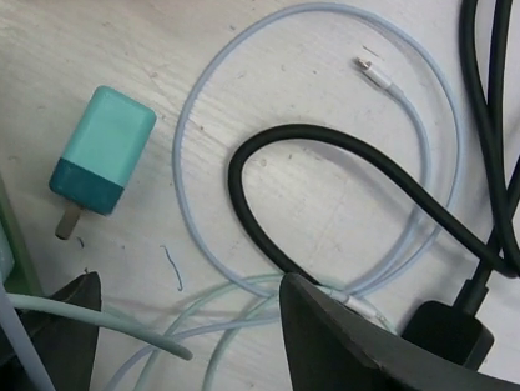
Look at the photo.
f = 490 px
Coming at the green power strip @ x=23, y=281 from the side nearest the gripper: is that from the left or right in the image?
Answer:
right
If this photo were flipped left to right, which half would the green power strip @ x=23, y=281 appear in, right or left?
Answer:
right
